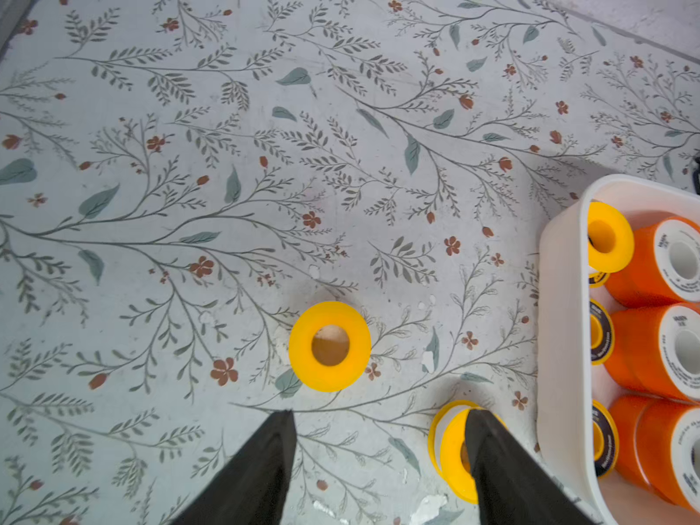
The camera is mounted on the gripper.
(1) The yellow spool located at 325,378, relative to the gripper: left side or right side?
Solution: left
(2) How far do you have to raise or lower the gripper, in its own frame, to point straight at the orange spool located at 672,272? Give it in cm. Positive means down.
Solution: 2.9
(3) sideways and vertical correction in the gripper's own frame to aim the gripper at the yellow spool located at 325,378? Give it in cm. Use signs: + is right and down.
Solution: [-4.3, 7.0]
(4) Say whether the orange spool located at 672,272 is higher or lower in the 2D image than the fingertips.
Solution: higher
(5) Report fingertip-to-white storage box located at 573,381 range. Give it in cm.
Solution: 16.5
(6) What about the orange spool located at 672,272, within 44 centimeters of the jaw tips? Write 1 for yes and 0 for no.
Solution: 1
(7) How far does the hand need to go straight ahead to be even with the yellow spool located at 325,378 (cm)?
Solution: 8.3
